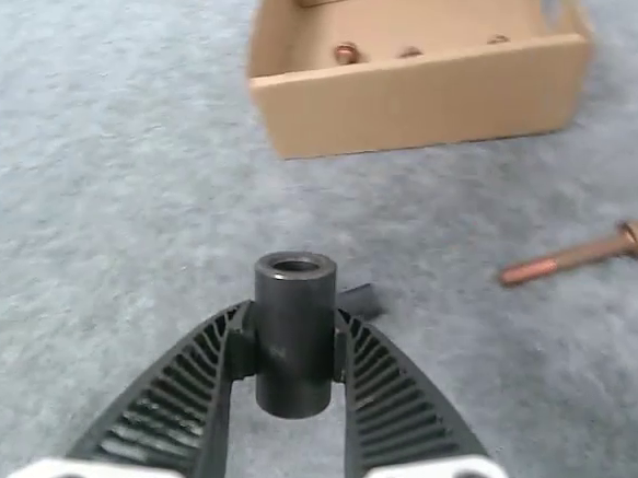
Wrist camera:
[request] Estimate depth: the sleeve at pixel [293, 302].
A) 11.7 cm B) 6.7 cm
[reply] A)
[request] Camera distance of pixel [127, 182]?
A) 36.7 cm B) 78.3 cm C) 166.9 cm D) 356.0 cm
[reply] A)
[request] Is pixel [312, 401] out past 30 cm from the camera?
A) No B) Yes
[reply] A)
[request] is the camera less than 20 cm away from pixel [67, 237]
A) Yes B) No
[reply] B)
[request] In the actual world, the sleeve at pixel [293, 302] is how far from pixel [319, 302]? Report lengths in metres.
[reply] 0.006 m
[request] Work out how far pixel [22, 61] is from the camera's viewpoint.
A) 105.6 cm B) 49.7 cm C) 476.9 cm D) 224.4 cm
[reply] B)
